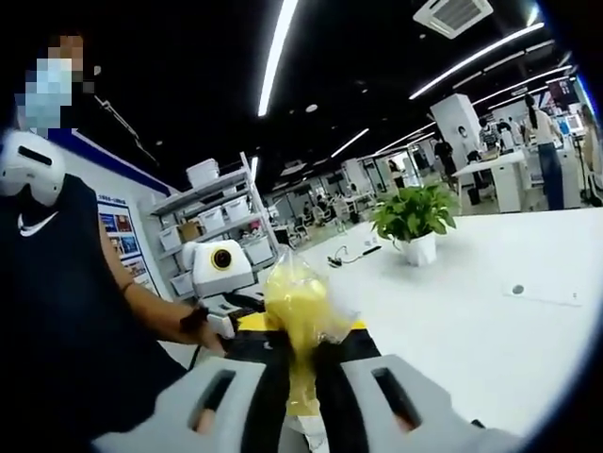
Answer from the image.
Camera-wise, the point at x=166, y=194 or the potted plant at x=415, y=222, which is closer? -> the potted plant at x=415, y=222
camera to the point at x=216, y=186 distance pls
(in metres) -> 2.29 metres
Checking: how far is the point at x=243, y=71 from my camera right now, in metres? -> 1.78 metres
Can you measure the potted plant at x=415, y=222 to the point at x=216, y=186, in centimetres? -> 228 centimetres
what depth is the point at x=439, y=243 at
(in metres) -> 0.77 metres
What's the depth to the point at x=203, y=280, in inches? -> 8 inches
